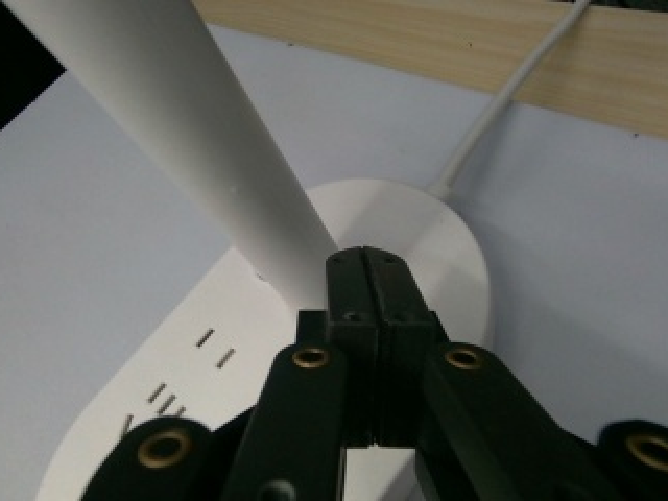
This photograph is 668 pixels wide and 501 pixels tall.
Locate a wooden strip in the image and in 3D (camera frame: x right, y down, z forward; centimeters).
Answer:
(499, 40), at (9.2, -11.7, 25.6)

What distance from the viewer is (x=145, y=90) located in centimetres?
7.1

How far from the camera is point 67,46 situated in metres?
0.064

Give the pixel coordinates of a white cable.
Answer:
[508, 92]

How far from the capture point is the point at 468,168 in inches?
7.71

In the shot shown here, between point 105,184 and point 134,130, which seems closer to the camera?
point 134,130

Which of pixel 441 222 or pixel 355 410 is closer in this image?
pixel 355 410

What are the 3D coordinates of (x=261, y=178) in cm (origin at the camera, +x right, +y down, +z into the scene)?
(-1.5, -1.5, 9.4)

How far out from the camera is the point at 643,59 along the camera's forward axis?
8.62 inches

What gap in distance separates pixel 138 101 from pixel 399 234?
0.099 meters

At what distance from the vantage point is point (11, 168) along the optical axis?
1.084 feet

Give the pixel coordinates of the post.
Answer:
(176, 126)

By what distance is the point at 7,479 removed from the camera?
190 millimetres

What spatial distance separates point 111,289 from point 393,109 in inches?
6.69

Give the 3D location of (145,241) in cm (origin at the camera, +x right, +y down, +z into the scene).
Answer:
(-10.1, -0.5, 23.8)

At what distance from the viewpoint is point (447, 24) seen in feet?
0.913

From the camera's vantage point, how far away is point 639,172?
17.0 centimetres

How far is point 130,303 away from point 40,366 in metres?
0.055

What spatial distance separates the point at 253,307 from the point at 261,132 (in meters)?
0.080

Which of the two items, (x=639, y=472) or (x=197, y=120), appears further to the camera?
(x=197, y=120)
